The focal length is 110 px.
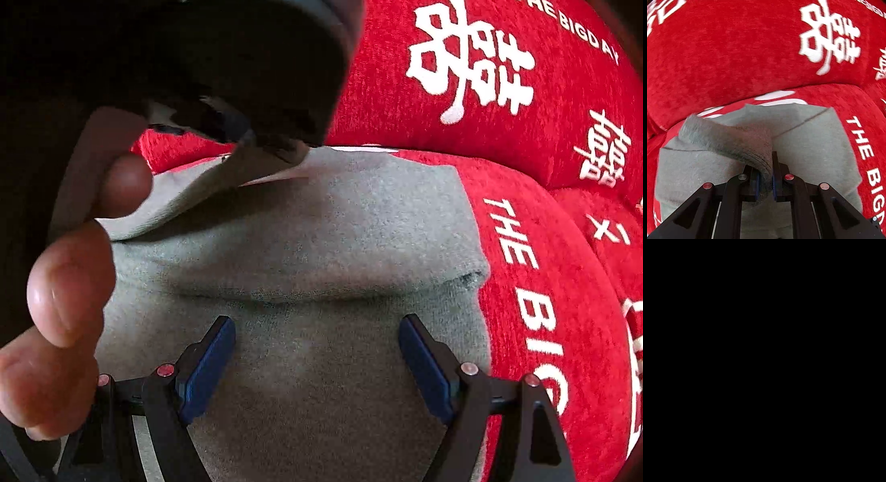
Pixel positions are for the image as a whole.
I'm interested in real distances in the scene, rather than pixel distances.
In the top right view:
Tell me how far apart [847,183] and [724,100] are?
29.7 cm

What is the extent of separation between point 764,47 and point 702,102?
18.8 centimetres

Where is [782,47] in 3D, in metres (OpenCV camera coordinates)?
(0.030, -0.135, 0.179)

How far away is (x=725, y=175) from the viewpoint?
0.16 m

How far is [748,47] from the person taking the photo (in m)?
0.17

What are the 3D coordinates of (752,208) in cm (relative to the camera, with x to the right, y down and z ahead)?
(-1.9, 12.1, 11.9)

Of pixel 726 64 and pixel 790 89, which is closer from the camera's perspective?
pixel 726 64

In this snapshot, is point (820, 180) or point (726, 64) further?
point (726, 64)

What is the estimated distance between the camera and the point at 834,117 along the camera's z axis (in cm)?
19.2

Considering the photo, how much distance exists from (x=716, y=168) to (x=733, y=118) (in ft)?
0.38

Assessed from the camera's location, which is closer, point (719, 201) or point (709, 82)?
point (719, 201)

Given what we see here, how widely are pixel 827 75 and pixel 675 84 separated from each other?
1.176 ft

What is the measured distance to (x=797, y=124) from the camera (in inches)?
7.91

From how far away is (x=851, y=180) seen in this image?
0.11m

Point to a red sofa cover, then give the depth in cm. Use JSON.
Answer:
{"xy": [732, 60], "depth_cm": 18.6}

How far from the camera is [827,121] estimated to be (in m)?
0.19

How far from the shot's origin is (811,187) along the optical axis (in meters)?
0.07

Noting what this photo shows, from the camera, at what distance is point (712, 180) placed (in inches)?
6.36
